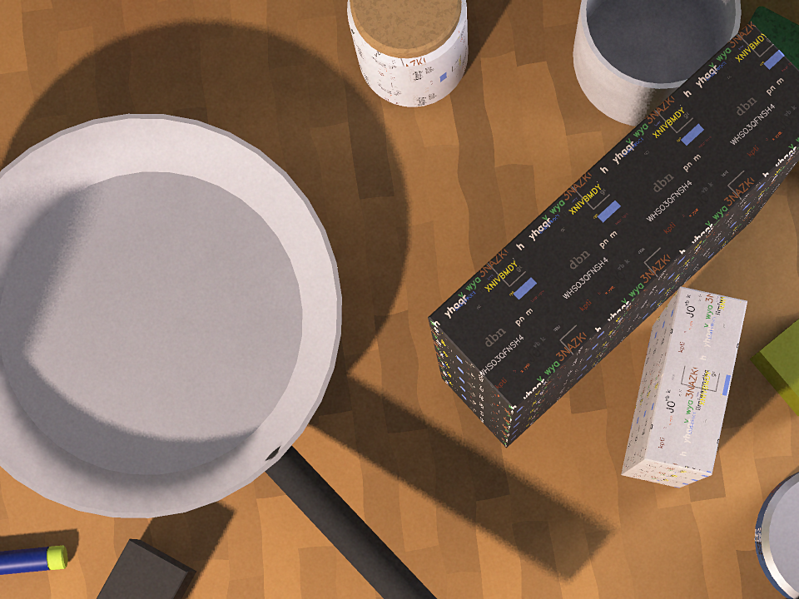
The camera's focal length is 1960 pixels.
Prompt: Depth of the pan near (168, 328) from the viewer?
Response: 46.8 inches.

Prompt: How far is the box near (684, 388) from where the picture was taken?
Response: 39.5 inches.

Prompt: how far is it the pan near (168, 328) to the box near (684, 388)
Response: 13.5 inches.

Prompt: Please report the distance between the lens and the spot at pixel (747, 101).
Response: 35.3 inches.

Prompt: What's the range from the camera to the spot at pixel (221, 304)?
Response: 46.8 inches.

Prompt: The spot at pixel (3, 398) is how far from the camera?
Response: 46.3 inches.

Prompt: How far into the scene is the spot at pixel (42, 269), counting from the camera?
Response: 47.1 inches.

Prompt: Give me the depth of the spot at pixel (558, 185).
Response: 47.0 inches.

